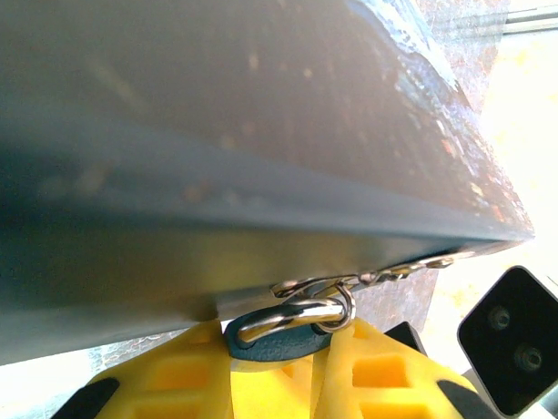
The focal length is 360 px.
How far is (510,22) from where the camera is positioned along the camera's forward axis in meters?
0.62

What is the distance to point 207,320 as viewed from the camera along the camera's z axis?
7.9 centimetres

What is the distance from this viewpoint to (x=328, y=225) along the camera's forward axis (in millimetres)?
48

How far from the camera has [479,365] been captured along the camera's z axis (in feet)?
0.46

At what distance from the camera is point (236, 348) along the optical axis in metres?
0.07

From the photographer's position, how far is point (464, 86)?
0.47m

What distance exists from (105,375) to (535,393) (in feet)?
0.44

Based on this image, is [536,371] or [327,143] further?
[536,371]

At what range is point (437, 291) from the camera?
2.078 ft

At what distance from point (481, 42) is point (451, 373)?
557mm

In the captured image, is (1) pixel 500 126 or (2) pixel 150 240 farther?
(1) pixel 500 126

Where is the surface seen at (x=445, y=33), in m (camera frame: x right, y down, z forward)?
(0.179, -0.190, 0.386)

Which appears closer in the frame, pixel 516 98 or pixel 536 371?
pixel 536 371

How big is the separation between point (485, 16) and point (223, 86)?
1.911ft

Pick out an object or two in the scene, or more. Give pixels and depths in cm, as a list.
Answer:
- tin [211, 124]: 3.8 cm
- padlock [277, 346]: 7.2 cm

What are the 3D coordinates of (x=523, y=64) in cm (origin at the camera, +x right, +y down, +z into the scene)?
(42.0, -24.9, 61.7)

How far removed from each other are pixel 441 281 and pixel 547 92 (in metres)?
0.35

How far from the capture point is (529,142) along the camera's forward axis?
0.59 m
